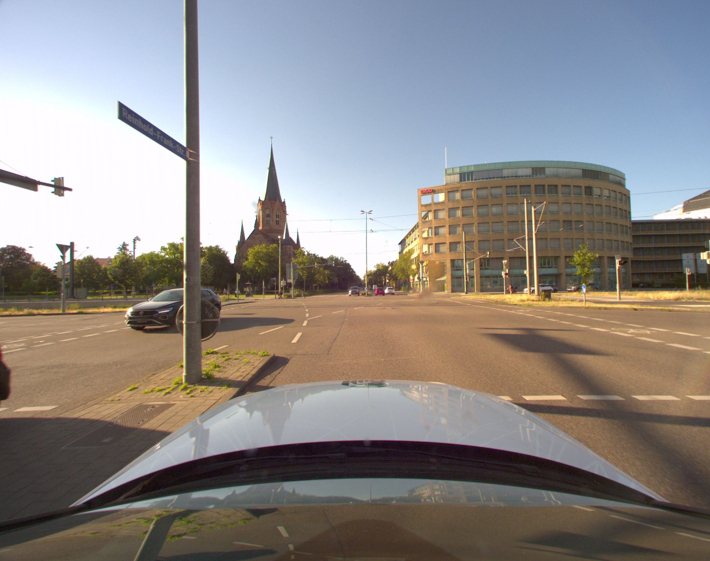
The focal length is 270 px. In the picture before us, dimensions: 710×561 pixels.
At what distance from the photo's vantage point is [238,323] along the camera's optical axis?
11.3 meters

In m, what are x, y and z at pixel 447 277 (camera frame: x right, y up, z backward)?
(18.00, 0.20, -54.55)

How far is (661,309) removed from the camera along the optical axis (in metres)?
12.9

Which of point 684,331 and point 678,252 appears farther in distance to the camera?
point 678,252

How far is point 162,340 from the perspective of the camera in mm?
8176

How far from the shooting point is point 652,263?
65619 mm

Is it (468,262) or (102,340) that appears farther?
(468,262)

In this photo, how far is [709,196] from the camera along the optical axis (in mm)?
70044

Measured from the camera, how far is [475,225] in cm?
5329

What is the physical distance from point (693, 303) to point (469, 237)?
128ft

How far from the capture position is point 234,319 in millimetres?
12565

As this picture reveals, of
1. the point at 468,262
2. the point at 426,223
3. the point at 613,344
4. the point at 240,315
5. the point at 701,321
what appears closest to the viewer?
the point at 613,344

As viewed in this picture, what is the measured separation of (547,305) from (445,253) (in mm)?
40126

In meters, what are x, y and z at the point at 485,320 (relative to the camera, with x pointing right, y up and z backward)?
(4.79, -1.58, -10.12)

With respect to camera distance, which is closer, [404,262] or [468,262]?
[468,262]

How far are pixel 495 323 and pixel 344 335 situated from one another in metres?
5.54

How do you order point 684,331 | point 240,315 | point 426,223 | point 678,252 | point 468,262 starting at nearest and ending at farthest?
1. point 684,331
2. point 240,315
3. point 468,262
4. point 426,223
5. point 678,252

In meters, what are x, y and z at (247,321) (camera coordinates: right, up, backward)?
(-4.90, -1.85, -11.57)

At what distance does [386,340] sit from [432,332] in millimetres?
1630

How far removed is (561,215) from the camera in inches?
2051

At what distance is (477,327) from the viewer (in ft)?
28.4

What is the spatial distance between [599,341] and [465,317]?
4.97m

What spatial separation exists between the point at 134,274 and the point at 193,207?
58.1 m
